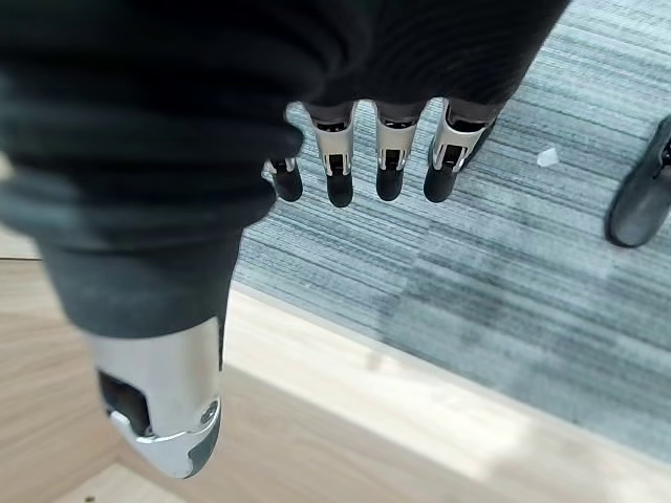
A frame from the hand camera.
The z-distance from the camera to the surface at 631,436 is 467 mm.
The z-distance from the camera to the surface at 506,333 is 499 mm.
The z-distance from the camera to the surface at 507,147 is 489 mm.
The z-distance from the camera to the surface at 363,84 is 85 mm.
The z-distance from the camera to the surface at 636,211 is 435 mm.
